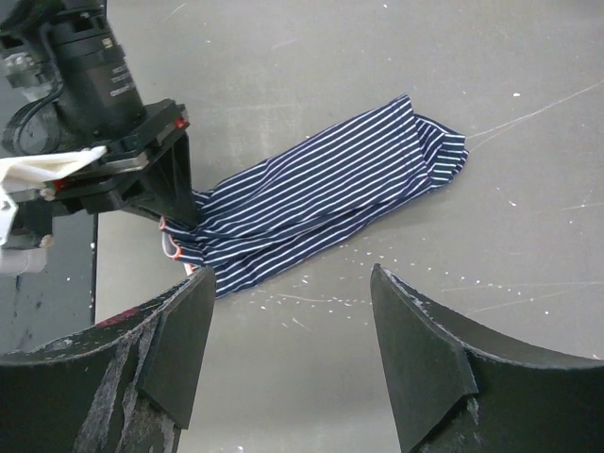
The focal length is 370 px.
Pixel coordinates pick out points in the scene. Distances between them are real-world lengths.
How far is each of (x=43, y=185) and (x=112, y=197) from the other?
33mm

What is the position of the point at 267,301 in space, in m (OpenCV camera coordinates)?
(-0.029, 0.060, 0.311)

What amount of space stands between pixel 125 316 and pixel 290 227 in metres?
0.218

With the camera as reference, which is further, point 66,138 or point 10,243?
point 66,138

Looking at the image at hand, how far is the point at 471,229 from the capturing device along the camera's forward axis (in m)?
0.329

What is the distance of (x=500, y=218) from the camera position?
0.332 meters

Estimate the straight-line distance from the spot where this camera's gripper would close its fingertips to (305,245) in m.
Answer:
0.163

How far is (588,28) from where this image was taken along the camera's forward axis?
14.92 inches

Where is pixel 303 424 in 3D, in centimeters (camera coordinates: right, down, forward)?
(0.1, 15.4, 29.0)

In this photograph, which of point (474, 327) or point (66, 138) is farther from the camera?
point (66, 138)

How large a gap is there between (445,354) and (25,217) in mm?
169

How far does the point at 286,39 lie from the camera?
36.8cm

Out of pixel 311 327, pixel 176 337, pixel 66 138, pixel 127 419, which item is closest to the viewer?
pixel 127 419

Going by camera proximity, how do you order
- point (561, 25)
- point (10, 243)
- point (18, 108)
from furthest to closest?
point (561, 25), point (18, 108), point (10, 243)

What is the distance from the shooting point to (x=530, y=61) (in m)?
0.369

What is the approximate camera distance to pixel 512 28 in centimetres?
37.7

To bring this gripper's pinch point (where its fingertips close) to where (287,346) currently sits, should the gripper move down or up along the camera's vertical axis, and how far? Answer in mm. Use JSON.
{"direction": "down", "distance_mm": 76}

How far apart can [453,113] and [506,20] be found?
12.7 cm

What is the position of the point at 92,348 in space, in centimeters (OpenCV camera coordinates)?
(-4.2, 2.4, 7.3)

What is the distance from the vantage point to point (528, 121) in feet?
1.162

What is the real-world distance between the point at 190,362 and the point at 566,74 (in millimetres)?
439

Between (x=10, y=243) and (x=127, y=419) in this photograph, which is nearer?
(x=127, y=419)

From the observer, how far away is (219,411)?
0.291 metres

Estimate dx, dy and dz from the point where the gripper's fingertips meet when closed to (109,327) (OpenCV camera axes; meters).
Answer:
(-0.042, 0.003, -0.061)

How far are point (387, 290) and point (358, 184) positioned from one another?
20.3 centimetres

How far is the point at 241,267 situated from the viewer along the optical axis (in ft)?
1.005

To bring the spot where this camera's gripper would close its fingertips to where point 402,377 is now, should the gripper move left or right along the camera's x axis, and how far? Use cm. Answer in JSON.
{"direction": "right", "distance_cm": 3.3}
